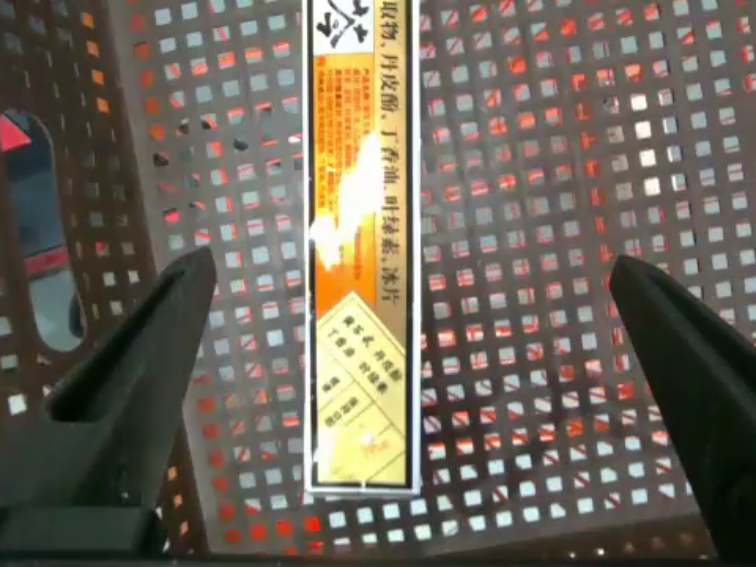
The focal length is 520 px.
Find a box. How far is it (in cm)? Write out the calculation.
Position in the image: (359, 32)
Edge pixels: (308, 248), (420, 247)
Size in pixels = √((420 - 308)² + (248 - 247)²) = 112 px
True size ≈ 3.3 cm
Depth = focal length × true size / size in pixels = 520 × 3.3 / 112 = 15.3 cm
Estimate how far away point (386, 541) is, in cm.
20.8
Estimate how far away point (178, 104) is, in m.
0.202
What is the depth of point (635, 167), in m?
0.197
